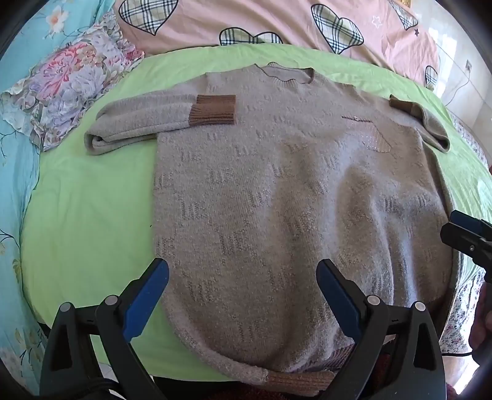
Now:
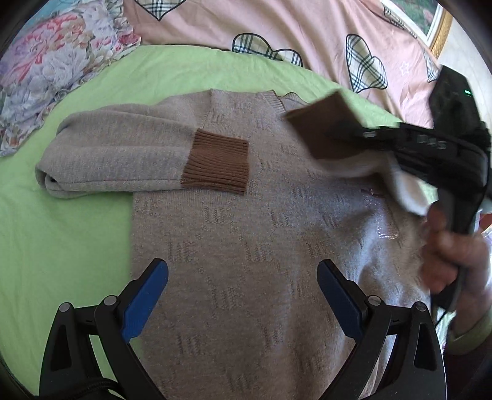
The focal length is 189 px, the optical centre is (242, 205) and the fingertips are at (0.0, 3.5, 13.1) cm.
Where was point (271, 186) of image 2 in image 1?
[255, 118]
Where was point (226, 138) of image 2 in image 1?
[219, 96]
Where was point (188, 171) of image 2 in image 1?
[192, 114]
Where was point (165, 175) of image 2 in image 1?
[178, 118]
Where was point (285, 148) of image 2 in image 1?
[267, 97]
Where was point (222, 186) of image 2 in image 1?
[217, 119]
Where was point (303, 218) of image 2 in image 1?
[283, 132]
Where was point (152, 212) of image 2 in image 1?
[170, 140]
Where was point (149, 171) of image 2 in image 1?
[167, 118]
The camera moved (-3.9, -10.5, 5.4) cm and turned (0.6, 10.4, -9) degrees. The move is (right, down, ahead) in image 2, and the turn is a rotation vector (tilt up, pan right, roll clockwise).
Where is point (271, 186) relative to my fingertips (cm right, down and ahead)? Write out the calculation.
Same point in image 1: (255, 118)
Lens distortion: too large to triangulate
Depth ≈ 20.6 cm
Right of the camera = (x - centre x) × depth / focal length = (271 - 242) × 20.6 / 189 = 3.2 cm
Down from the camera = (y - centre y) × depth / focal length = (186 - 205) × 20.6 / 189 = -2.1 cm
Offset = (right, down, depth) - fingertips = (3.2, -2.1, 20.6) - (0.0, 3.5, 13.1) = (3.2, -5.6, 7.5) cm
Between the fingers? no
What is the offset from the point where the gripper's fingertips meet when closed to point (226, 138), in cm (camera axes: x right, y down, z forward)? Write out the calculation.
Same point in image 1: (219, 96)
Lens distortion: too large to triangulate
Depth ≈ 21.2 cm
Right of the camera ≈ -1.9 cm
Down from the camera ≈ -7.9 cm
Offset = (right, down, depth) - fingertips = (-1.9, -7.9, 21.2) - (0.0, 3.5, 13.1) = (-1.9, -11.4, 8.1) cm
Between the fingers? no
